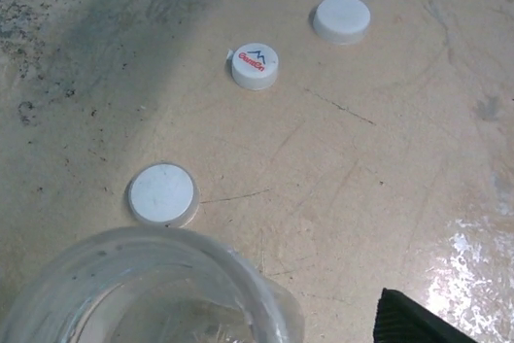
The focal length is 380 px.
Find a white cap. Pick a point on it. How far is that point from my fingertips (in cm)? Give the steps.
Where the fingertips would meet: pixel (231, 312), depth ≈ 9.5 cm
White cap: pixel (342, 16), depth ≈ 27.7 cm
Forward = object depth − fingertip depth = 27.7 − 9.5 = 18.2 cm
Right of the fingertips ≈ 8.3 cm
Down from the fingertips ≈ -15.4 cm
Total distance = √(forward² + right² + down²) = √(18.2² + 8.3² + (-15.4)²) = 25.2 cm
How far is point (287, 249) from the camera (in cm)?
21.4
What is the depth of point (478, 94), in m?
0.26
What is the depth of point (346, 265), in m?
0.21
